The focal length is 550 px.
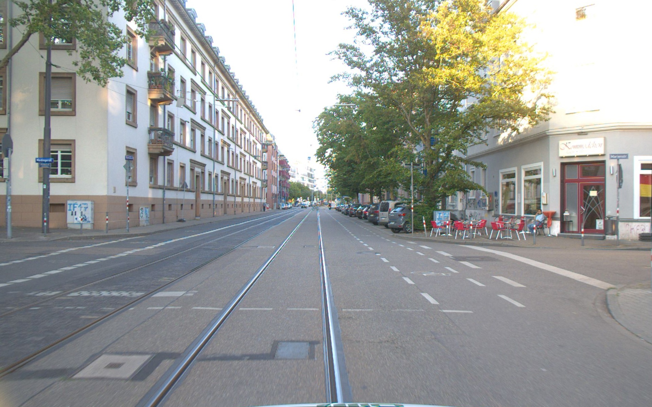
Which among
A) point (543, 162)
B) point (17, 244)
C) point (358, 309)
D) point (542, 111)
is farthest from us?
point (543, 162)

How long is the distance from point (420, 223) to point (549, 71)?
949 centimetres

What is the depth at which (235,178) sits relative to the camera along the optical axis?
69590mm

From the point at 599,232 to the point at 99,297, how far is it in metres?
21.0

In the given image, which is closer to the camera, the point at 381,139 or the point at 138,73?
the point at 138,73

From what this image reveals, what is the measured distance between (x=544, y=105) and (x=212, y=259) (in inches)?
710

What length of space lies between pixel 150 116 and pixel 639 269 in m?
28.6

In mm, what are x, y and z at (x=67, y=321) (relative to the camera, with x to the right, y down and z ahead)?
(-3388, 1490, 7042)

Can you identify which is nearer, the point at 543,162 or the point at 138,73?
the point at 543,162

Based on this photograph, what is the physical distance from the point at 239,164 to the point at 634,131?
5620cm

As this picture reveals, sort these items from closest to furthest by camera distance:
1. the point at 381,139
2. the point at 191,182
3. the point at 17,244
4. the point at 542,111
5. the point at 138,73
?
the point at 17,244
the point at 542,111
the point at 138,73
the point at 381,139
the point at 191,182

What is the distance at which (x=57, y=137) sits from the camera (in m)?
27.2

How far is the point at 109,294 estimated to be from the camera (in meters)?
9.23

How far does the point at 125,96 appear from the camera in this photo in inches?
1171

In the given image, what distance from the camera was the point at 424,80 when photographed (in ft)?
78.1

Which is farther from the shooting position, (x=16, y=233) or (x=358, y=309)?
(x=16, y=233)

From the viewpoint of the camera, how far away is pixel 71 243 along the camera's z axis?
21005mm

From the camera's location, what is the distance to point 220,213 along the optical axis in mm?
58595

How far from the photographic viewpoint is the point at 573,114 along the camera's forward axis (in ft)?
80.2

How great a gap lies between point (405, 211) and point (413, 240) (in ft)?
20.9

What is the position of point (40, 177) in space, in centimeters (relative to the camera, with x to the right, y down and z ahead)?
(-1418, -105, 2670)

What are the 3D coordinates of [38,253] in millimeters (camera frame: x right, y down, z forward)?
(-8640, 1500, 16175)

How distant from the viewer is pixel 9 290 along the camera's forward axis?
384 inches
